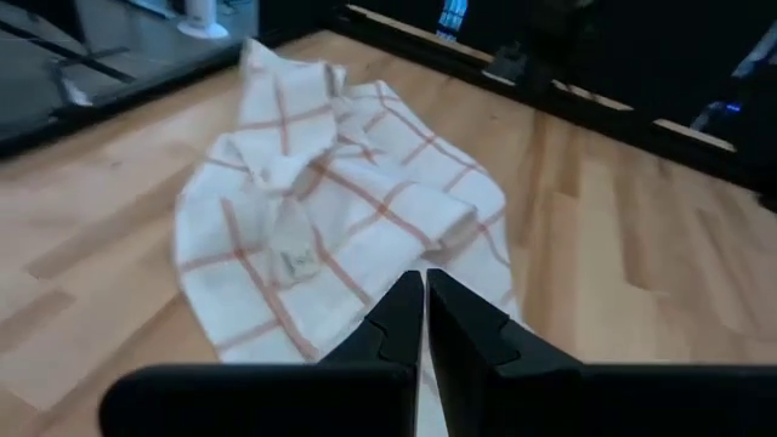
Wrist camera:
My fingers vs the towel @ (328, 208): how far apart, left to right, in inches? -> left: 2.6 inches
What's the along-axis gap between the gripper tips and the towel @ (328, 208), in inches? -> approximately 8.9 inches
